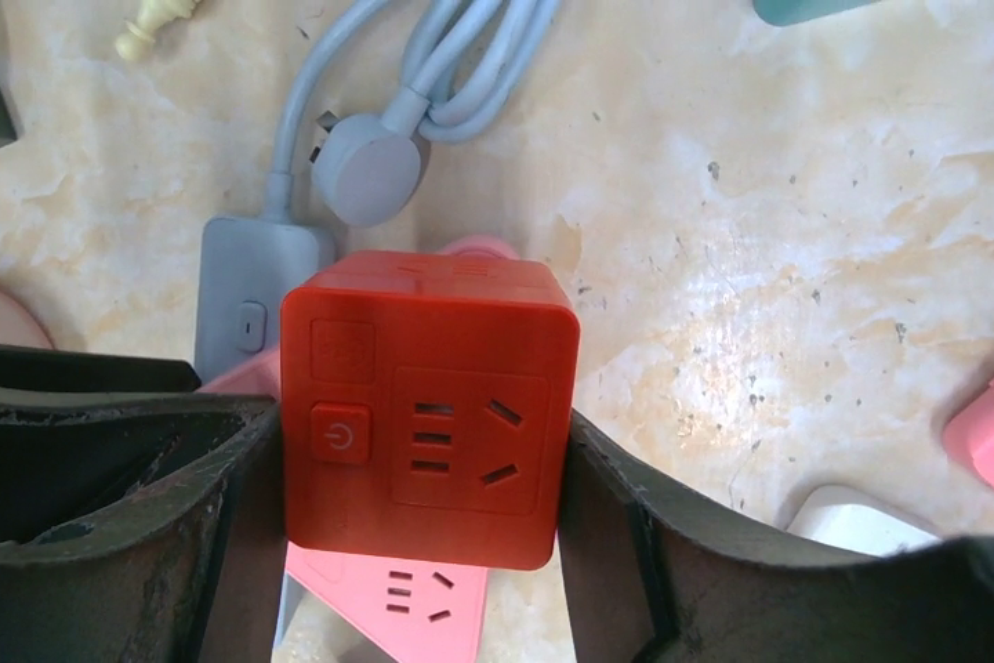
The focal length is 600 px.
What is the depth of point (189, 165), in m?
0.239
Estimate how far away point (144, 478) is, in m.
0.151
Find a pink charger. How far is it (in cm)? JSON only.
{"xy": [986, 434], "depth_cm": 19.1}
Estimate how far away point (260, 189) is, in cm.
23.6
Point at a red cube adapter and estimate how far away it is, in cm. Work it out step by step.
Pixel: (428, 339)
Edge pixels: (283, 395), (569, 419)
Apparent span = sqrt((569 - 283)^2 + (419 - 395)^2) = 287 px
Physical span ≈ 5.7 cm
Depth = focal length * physical span / apparent span = 600 * 5.7 / 287 = 11.9 cm
